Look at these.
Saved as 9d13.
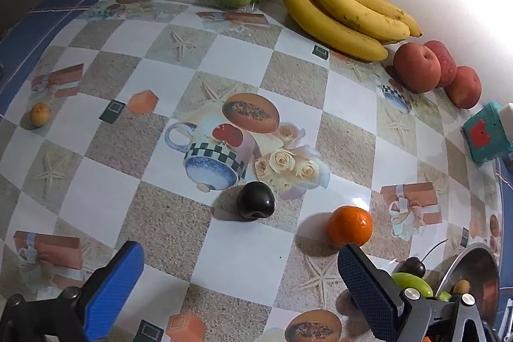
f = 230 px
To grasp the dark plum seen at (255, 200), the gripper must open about 3 centimetres.
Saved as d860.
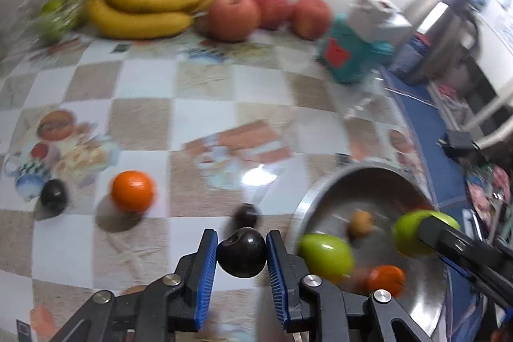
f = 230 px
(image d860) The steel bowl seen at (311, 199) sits 18 centimetres from the camera.
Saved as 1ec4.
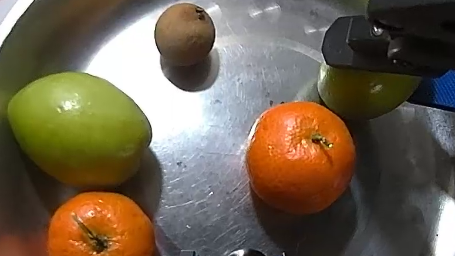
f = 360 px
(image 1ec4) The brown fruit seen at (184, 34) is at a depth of 13 centimetres.
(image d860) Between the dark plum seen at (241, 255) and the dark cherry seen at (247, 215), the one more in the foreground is the dark plum.
